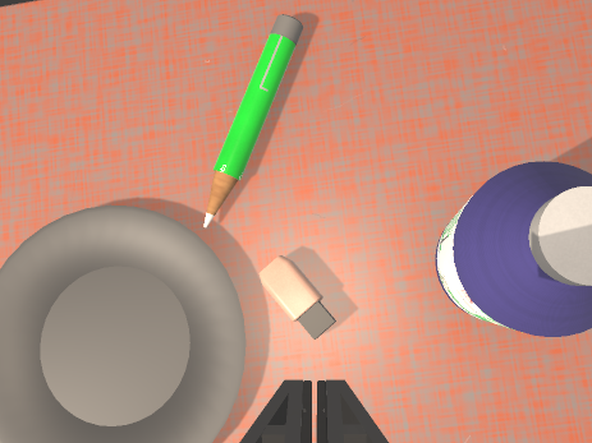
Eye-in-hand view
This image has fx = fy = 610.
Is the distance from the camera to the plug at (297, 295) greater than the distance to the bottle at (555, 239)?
yes
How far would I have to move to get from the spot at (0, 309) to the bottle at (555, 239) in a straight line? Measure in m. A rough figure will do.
0.32 metres
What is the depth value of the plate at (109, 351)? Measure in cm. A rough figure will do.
37 centimetres
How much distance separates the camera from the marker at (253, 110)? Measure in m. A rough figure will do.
0.36 metres
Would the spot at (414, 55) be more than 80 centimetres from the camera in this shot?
no
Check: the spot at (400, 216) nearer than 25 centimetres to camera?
no
